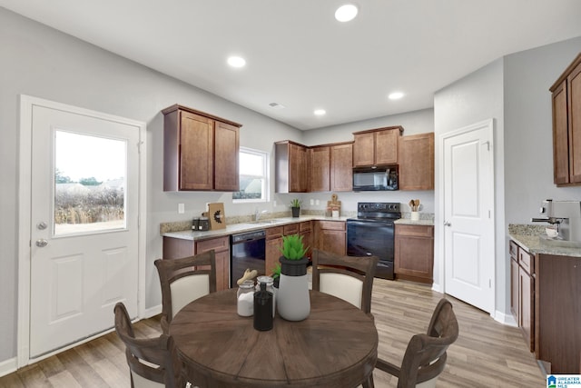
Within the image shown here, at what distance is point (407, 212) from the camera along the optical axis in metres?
4.70

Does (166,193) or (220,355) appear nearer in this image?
(220,355)

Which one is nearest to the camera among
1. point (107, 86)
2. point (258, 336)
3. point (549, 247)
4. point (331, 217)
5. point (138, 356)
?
point (138, 356)

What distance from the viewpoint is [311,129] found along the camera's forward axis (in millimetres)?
5914

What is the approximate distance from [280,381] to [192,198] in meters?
2.94

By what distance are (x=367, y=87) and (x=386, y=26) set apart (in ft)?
4.33

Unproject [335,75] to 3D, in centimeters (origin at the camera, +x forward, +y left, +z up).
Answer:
(324, -55, 145)

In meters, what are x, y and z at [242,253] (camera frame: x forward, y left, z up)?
(3.41, 0.62, -0.76)

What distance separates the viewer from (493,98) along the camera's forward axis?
293 centimetres

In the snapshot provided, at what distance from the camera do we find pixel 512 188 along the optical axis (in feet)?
9.12

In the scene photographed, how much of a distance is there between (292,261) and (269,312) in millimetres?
241

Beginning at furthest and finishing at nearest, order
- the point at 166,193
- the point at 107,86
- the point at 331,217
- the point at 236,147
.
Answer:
the point at 331,217, the point at 236,147, the point at 166,193, the point at 107,86

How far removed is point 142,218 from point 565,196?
14.1 ft

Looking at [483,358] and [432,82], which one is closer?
[483,358]

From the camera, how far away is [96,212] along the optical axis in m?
2.58

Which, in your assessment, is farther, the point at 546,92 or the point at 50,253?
the point at 546,92

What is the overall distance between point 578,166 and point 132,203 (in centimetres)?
403

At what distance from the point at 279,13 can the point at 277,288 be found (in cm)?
209

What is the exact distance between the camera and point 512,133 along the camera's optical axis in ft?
9.12

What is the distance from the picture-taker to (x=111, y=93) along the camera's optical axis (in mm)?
2656

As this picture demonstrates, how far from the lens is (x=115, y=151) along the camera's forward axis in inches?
107

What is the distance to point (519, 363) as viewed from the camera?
2.10m

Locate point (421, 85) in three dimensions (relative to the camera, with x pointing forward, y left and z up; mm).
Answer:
(3541, -1760, 1450)
